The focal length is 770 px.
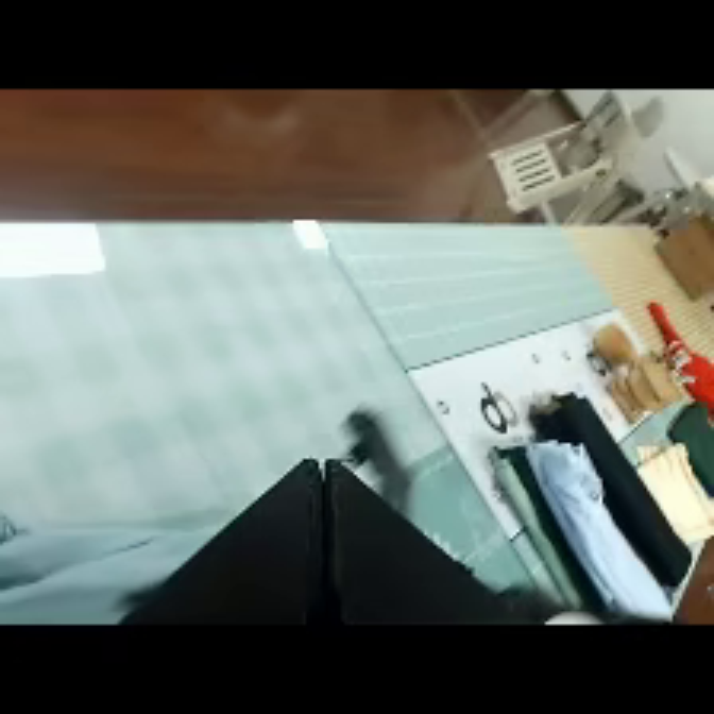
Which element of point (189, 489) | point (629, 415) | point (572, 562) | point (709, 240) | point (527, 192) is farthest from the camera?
point (527, 192)

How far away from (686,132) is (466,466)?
3782 mm

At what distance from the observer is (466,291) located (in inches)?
51.19

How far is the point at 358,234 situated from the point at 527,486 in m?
0.438

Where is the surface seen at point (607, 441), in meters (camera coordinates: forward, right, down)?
(1.222, 0.438, 0.115)

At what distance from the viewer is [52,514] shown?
22.60 inches

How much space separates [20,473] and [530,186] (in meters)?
3.457

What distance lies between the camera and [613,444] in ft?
4.049

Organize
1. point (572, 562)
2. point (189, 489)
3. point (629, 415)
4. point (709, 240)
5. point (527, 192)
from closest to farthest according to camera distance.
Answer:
point (189, 489) < point (572, 562) < point (629, 415) < point (709, 240) < point (527, 192)

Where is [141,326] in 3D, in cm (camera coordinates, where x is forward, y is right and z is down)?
(74.2, -18.5, -4.1)

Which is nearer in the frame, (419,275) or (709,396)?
(419,275)

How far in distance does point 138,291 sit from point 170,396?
121 mm

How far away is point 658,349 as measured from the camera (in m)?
1.954

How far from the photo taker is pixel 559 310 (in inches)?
62.12

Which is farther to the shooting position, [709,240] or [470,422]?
[709,240]

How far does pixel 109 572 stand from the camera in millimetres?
560

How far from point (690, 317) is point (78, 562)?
2.249 metres

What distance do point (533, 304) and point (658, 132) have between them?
10.522 ft

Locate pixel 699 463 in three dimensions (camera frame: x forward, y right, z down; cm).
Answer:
(162.6, 78.0, 20.1)

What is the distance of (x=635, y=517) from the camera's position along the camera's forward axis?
1166mm

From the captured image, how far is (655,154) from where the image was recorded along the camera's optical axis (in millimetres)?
4194

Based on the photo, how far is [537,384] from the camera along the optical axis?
129.9 cm

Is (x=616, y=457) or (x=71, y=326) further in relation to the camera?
(x=616, y=457)
